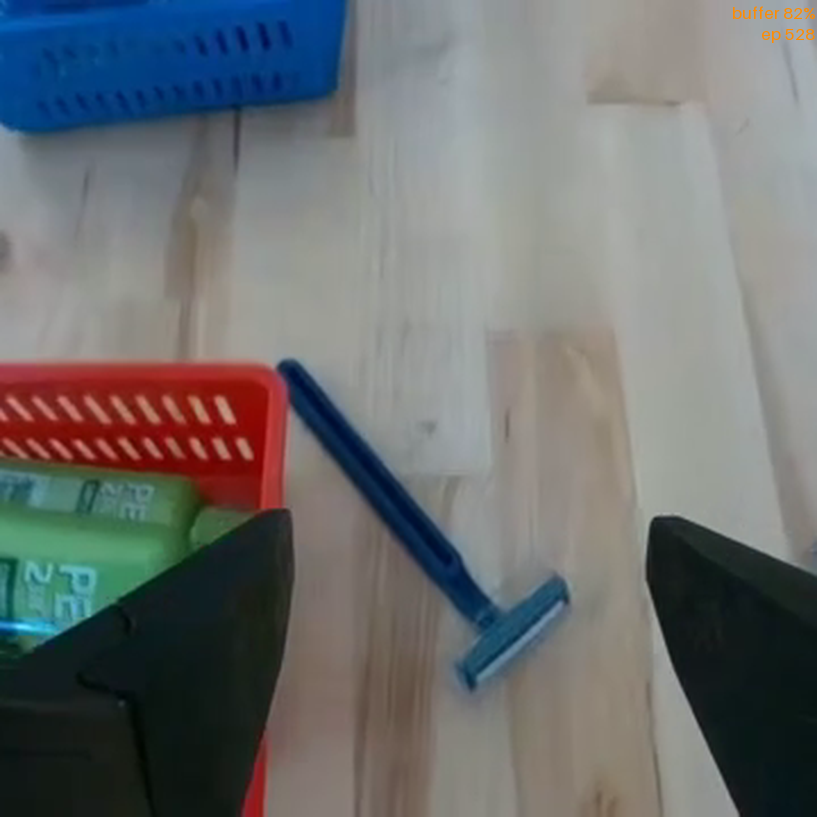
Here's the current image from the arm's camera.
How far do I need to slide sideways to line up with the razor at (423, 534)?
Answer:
Close to 0.5 centimetres left.
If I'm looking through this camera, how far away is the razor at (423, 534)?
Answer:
That's 21.2 centimetres.
